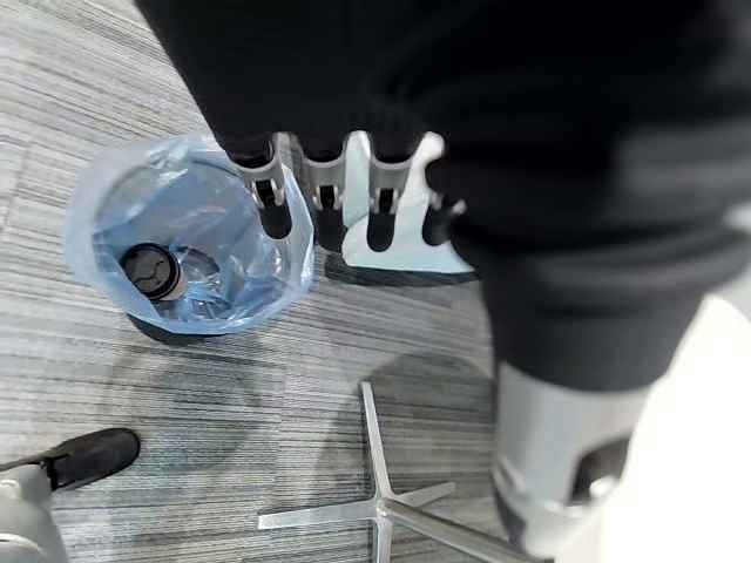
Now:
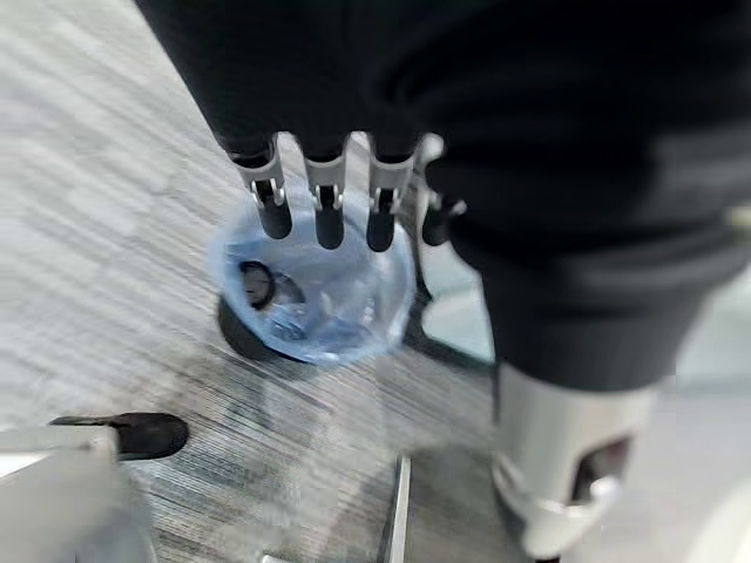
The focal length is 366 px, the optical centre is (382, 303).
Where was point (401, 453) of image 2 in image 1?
[360, 380]
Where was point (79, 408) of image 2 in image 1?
[9, 455]
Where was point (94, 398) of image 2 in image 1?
[21, 440]
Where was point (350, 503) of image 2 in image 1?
[326, 440]
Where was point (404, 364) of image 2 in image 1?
[339, 299]
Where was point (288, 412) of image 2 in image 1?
[235, 383]
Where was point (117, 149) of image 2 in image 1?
out of view
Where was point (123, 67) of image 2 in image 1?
out of view
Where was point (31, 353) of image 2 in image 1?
out of view
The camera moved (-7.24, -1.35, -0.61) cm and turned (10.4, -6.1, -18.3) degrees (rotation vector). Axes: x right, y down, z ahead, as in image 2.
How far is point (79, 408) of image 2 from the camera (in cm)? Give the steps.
Same point in image 1: (9, 455)
Lens distortion: small
With the camera's turn undone = (9, 455) rotated by (-10.4, 6.1, 18.3) degrees = (25, 399)
Parallax in x = 25 − 79 = -54 px
Pixels from centre = 25 − 382 = -357 px
Depth = (focal length × move right − pixels from centre × move ahead) / parallax = (366 × (-7.24) − (-357) × (-0.61)) / (-54) = (-2649.84 − 217.77) / (-54) = -2867.61 / (-54) = 53.1 cm
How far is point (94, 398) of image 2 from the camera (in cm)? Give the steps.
Same point in image 1: (21, 440)
Lens distortion: small
With the camera's turn undone = (21, 440) rotated by (-10.4, 6.1, 18.3) degrees = (41, 389)
Parallax in x = 41 − 94 = -53 px
Pixels from centre = 41 − 382 = -341 px
Depth = (focal length × move right − pixels from centre × move ahead) / parallax = (366 × (-7.24) − (-341) × (-0.61)) / (-53) = (-2649.84 − 208.01) / (-53) = -2857.85 / (-53) = 53.9 cm
